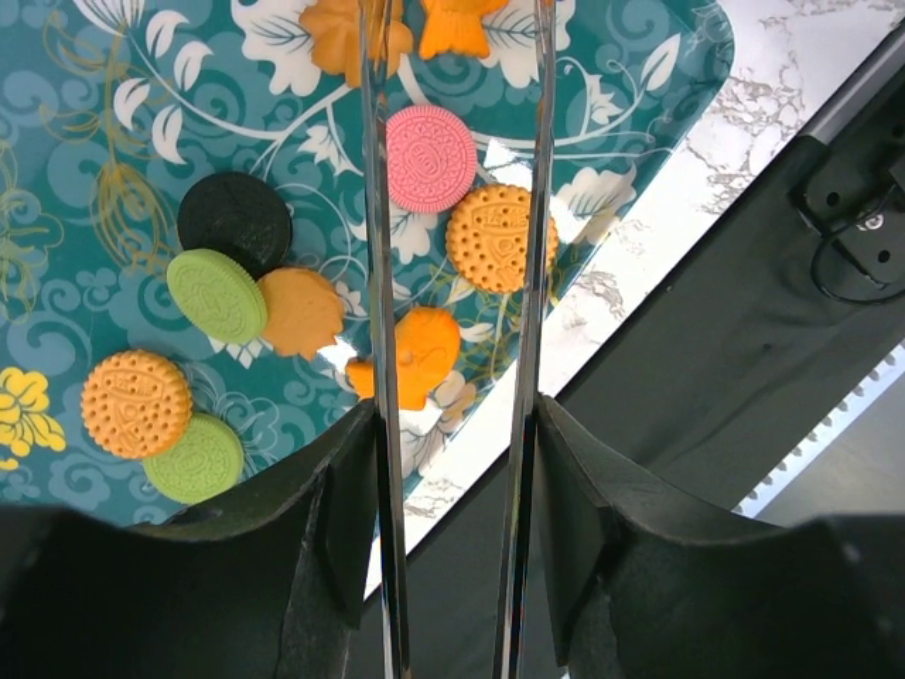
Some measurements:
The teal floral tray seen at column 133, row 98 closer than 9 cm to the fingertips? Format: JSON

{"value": false}

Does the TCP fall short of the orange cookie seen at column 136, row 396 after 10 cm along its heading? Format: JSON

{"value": false}

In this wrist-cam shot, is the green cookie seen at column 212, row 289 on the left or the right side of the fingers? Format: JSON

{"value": "left"}

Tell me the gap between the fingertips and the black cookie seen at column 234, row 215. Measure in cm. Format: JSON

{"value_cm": 13.9}

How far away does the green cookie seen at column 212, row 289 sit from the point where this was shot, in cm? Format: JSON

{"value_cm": 22.3}

